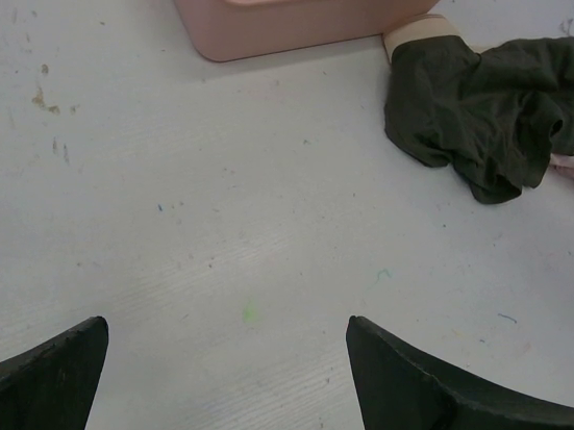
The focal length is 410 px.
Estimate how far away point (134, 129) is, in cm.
34.8
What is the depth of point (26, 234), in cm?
30.2
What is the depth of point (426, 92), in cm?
41.2
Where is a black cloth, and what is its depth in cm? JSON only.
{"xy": [490, 114], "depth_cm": 46.5}
